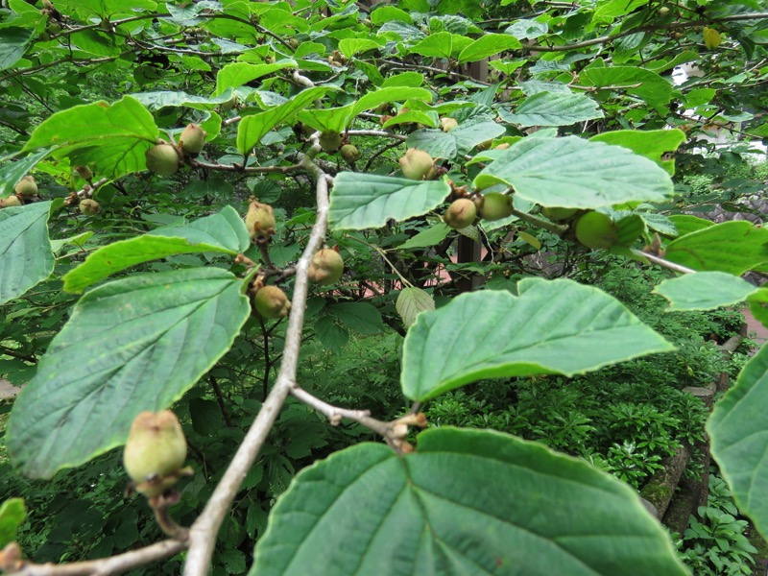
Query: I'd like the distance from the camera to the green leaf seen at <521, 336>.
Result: 0.132m.
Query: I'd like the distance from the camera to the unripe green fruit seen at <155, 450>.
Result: 0.103m.
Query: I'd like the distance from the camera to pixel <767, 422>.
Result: 0.121m.
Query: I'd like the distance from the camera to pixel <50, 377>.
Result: 0.130m.
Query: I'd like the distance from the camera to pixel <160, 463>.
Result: 0.103m.
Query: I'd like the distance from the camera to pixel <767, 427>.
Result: 0.121m.
